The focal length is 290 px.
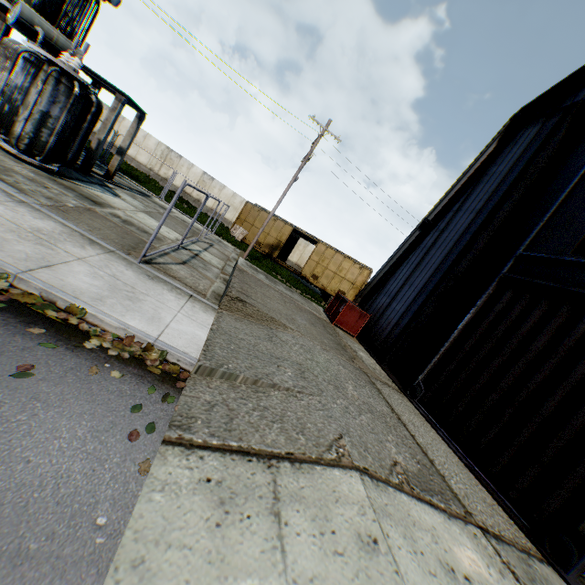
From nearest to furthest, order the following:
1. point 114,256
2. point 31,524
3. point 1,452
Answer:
point 31,524 < point 1,452 < point 114,256

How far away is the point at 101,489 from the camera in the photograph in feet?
7.90

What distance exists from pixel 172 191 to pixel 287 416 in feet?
98.2

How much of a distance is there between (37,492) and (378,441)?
421 cm

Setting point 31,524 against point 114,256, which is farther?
point 114,256

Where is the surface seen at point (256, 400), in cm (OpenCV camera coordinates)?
(-54, 161, 435)

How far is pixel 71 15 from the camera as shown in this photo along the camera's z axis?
37.8 ft

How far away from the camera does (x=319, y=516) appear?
2824 mm

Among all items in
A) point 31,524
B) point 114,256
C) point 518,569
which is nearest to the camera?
point 31,524

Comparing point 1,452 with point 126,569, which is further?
point 1,452

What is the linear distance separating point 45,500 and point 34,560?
1.26 ft

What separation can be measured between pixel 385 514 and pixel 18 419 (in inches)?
143

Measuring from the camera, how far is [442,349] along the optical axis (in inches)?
334

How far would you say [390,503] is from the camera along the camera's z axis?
133 inches

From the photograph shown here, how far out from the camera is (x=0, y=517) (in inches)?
75.4

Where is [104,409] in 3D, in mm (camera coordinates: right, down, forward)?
(-1989, 1234, 3098)

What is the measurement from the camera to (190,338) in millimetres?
5109

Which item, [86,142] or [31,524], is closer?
[31,524]

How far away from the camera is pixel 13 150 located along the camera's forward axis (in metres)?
8.32

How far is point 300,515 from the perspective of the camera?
278cm

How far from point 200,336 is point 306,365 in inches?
85.7

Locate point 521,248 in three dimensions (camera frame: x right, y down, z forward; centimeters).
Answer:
(627, -121, 802)

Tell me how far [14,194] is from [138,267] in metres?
2.81
